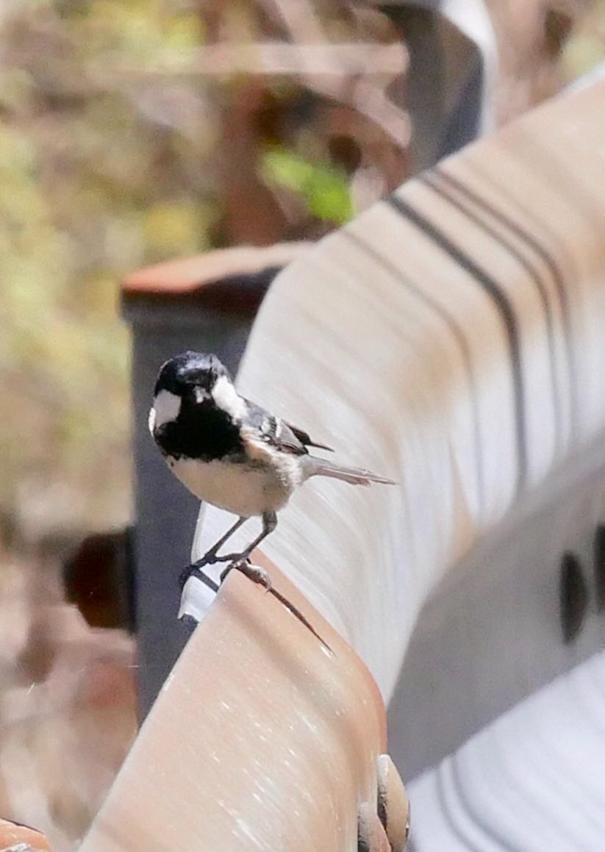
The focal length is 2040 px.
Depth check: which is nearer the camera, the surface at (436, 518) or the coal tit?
The surface at (436, 518).
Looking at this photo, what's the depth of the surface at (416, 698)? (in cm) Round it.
60 cm.
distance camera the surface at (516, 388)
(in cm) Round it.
60 cm.
